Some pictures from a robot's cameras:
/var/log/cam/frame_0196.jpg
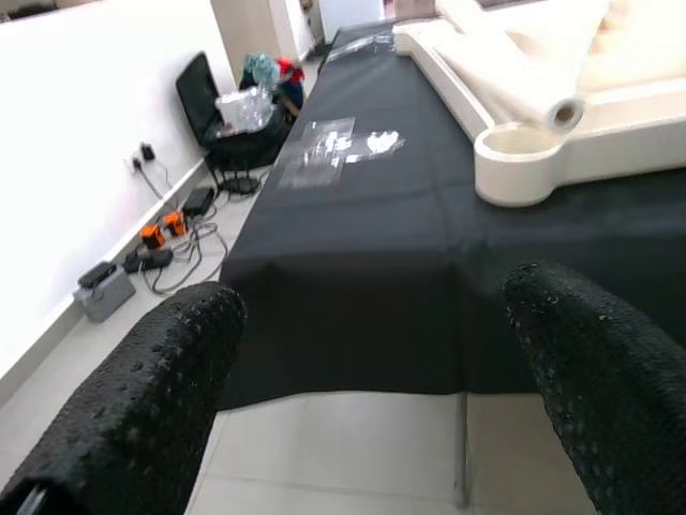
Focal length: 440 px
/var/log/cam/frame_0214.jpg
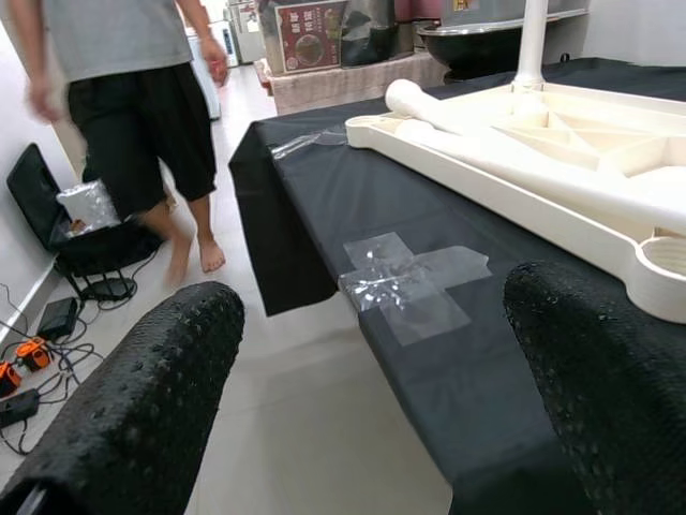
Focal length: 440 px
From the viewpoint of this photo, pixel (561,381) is 8 cm away.
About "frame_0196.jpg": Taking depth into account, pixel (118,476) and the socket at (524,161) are 26 cm apart.
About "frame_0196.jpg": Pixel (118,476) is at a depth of 5 cm.
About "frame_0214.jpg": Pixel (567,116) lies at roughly 61 cm from the camera.
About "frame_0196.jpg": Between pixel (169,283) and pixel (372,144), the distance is 118 cm.
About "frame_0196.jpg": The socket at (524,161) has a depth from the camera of 26 cm.
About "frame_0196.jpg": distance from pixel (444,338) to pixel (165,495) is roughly 22 cm
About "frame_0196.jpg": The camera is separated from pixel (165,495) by 6 cm.
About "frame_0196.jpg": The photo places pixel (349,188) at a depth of 33 cm.
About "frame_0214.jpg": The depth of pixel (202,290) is 9 cm.
